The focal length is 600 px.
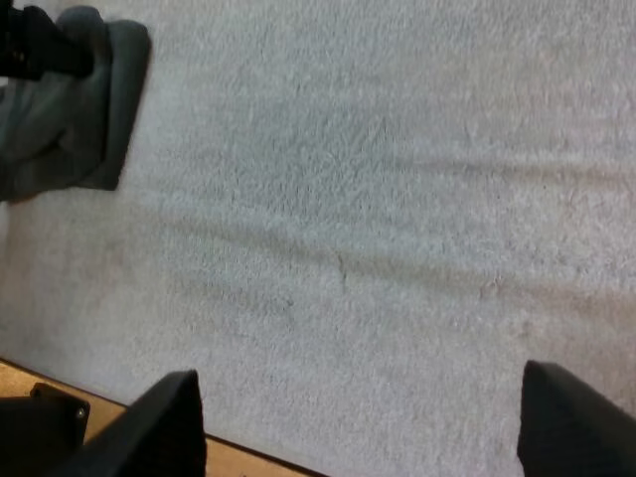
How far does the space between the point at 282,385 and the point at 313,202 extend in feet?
0.424

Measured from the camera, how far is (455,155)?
37.9 centimetres

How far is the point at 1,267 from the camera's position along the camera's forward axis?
607 millimetres

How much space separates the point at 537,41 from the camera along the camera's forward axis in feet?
1.197

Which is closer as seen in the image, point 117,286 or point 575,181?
point 575,181

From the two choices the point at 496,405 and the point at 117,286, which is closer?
the point at 496,405

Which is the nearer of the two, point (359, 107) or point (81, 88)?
point (359, 107)

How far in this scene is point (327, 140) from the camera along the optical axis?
0.430m

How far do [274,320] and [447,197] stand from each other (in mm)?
149

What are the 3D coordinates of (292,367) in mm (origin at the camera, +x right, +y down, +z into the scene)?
(-22, 82, 415)

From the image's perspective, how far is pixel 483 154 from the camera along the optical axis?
370mm

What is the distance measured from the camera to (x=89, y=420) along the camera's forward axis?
0.505 meters

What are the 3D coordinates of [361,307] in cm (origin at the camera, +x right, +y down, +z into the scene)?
(2.3, 3.9, 39.6)

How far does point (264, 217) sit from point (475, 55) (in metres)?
0.183

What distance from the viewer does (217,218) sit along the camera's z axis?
472mm

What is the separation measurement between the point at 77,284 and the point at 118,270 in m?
0.054

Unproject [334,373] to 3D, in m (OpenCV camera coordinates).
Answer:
(0.006, 0.083, 0.398)

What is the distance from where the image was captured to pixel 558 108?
352 mm

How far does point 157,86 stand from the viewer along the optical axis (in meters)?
0.529

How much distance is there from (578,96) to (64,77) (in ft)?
1.421

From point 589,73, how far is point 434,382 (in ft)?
0.655
